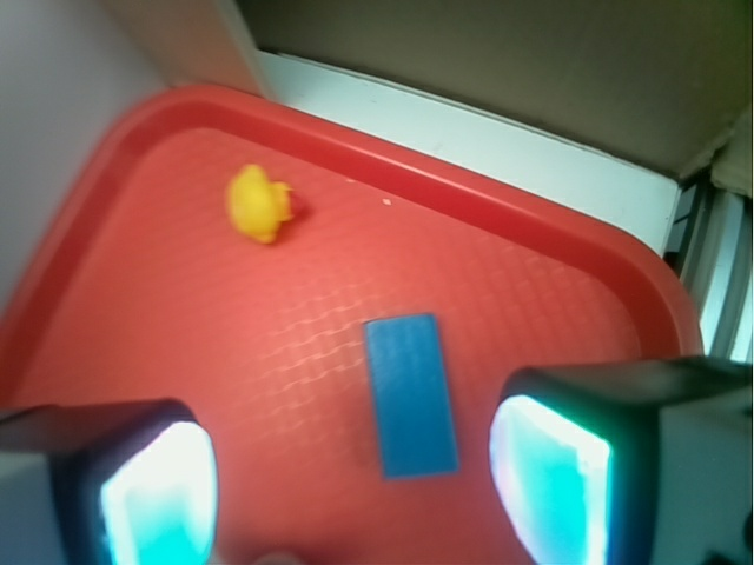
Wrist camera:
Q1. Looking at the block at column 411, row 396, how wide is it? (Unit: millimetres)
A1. 30 mm

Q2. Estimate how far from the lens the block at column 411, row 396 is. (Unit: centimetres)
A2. 15.2 cm

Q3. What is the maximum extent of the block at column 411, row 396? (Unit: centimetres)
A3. 6.2 cm

